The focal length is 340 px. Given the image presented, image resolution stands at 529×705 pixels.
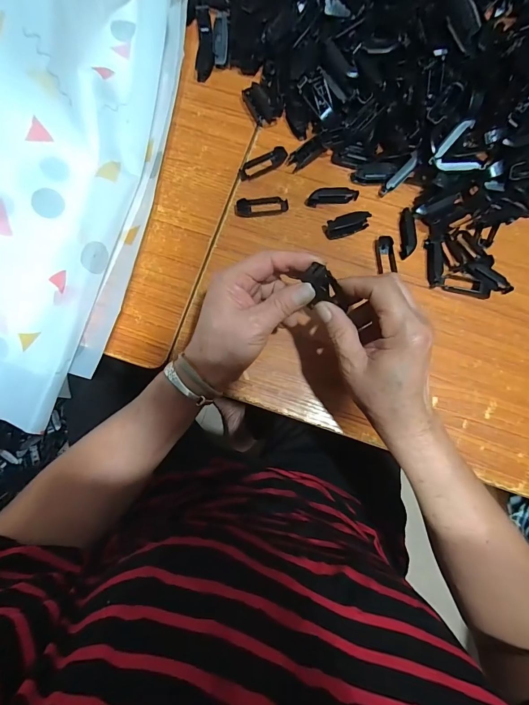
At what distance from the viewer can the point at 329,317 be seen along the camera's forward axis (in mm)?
282

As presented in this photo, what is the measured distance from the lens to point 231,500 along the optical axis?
1.211 ft

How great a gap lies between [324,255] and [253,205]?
0.097 metres

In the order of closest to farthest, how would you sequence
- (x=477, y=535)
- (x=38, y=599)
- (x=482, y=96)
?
(x=38, y=599) → (x=477, y=535) → (x=482, y=96)

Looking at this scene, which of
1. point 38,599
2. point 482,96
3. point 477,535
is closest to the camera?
point 38,599

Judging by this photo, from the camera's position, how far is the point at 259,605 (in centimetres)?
21.7

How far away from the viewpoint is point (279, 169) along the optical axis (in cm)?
39.5

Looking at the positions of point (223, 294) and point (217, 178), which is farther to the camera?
point (217, 178)

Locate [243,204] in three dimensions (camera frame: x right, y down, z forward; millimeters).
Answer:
(-23, -165, 383)

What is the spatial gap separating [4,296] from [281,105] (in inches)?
14.05

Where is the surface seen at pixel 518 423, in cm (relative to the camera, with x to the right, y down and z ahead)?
(26.4, 7.4, 35.7)

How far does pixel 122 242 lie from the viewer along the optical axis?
0.380 meters

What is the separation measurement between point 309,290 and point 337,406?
0.448ft

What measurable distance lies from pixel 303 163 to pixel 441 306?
0.730 ft

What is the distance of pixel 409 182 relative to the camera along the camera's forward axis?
0.402 metres

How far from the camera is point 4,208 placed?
35.4cm

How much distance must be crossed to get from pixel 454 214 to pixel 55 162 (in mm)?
441

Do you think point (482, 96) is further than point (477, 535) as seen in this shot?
Yes

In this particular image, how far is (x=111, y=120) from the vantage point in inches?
15.05

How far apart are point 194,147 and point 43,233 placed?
7.61 inches

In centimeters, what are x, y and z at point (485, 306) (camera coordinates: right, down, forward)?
(24.1, -5.1, 37.6)

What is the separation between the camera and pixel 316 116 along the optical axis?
1.231 feet

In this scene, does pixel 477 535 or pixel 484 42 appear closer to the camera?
pixel 477 535
